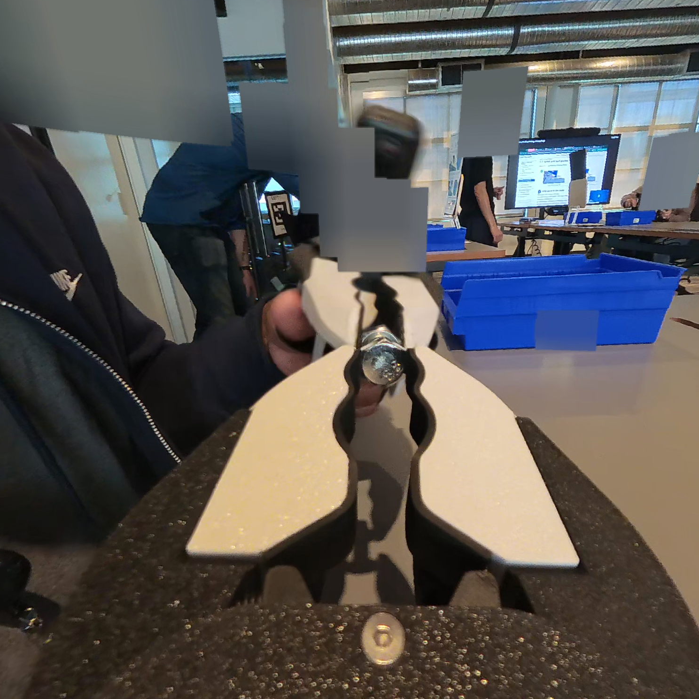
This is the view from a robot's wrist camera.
Relative to the camera, point 116,242 sits at a depth of 103 in.
The distance separating point 346,368 and point 46,324 is roughly 8 in.
In the comparison between point 243,554 and point 346,368, the closer to the camera is point 243,554.
The camera is separated from point 186,192 by 66 in.
From the viewpoint of this photo, point 44,397 is 10 in away.
Looking through the camera, point 46,324 is about 9 in away.
Measured from the camera, point 14,218 is 10 in away.
